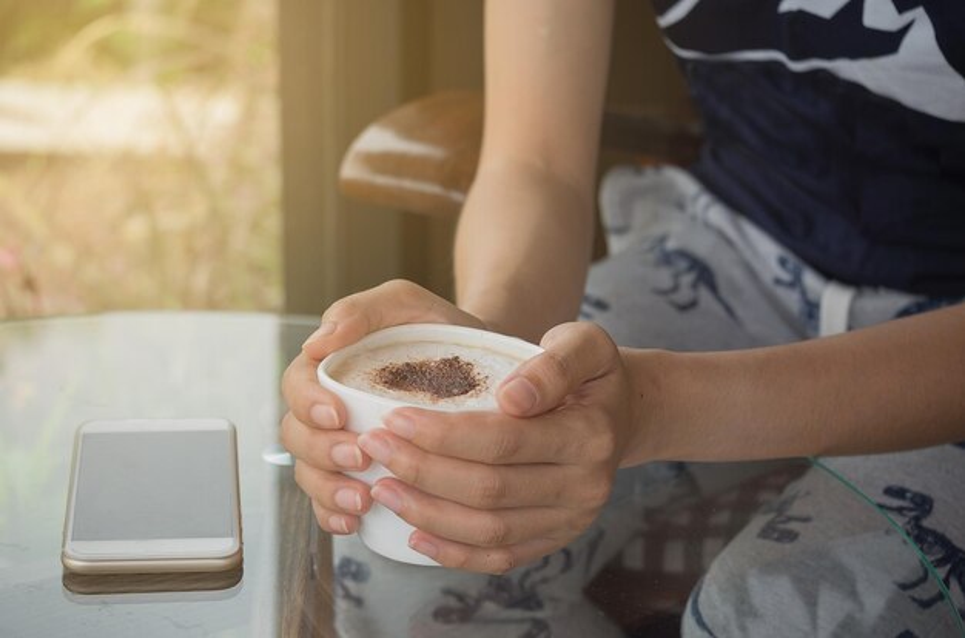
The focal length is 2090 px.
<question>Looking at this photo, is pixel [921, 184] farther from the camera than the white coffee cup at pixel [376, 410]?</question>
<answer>Yep</answer>
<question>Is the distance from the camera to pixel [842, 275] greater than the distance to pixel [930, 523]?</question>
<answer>Yep</answer>
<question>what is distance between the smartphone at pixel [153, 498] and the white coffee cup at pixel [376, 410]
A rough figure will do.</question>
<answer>137 mm</answer>
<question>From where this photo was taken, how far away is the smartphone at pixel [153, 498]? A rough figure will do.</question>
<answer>886 mm</answer>
